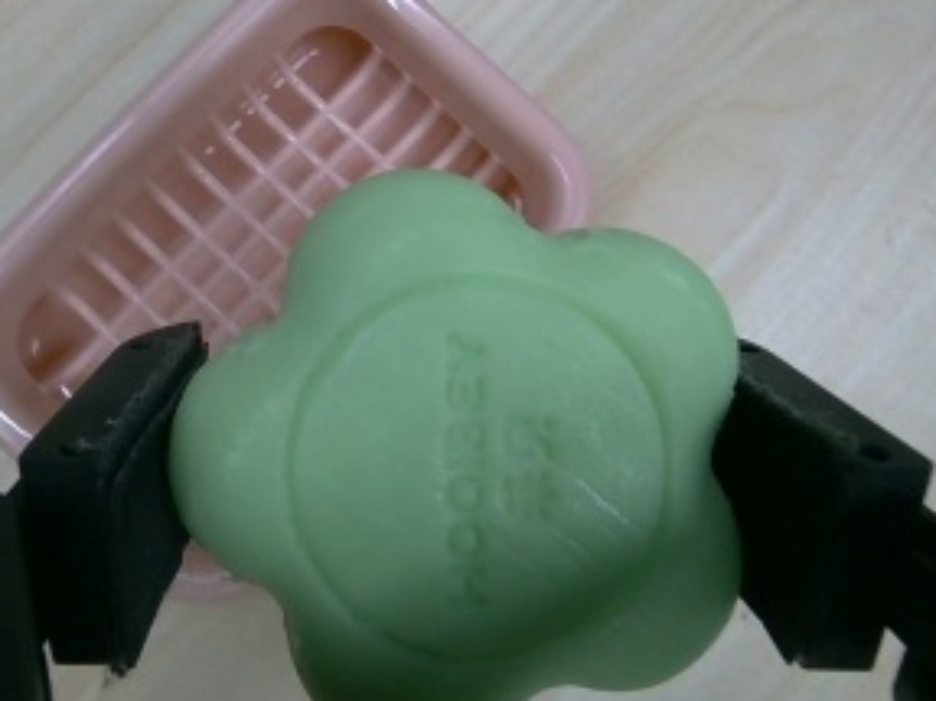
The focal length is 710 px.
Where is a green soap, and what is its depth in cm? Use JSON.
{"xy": [441, 474], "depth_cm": 7.0}
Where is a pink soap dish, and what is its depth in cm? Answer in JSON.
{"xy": [331, 89], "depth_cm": 16.4}
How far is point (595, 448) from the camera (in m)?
0.070
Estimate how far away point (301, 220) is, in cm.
16.0
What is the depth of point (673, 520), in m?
0.073
